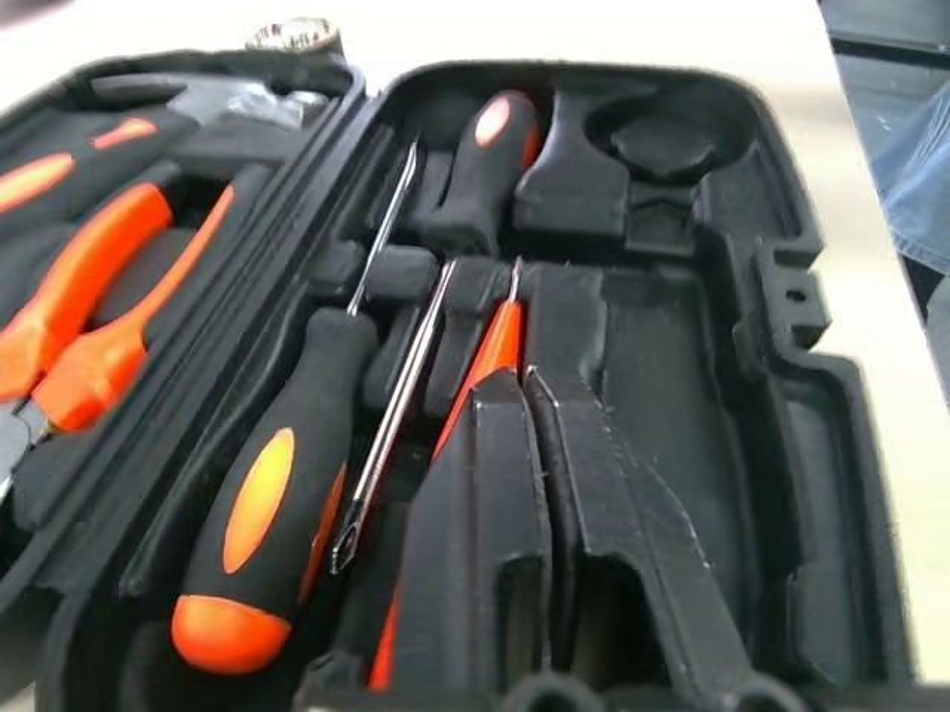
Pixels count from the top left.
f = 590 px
What does the handle @ (261,540) measure across? Use a full sentence.

The handle @ (261,540) has a width of 24 millimetres.

Looking at this picture, how long is the handle @ (261,540)? Use a full sentence.

The longest side of the handle @ (261,540) is approximately 84 millimetres.

From this vantage point, how far off is the handle @ (261,540)? Use a full sentence.

The distance between the lens and the handle @ (261,540) is 111 millimetres.

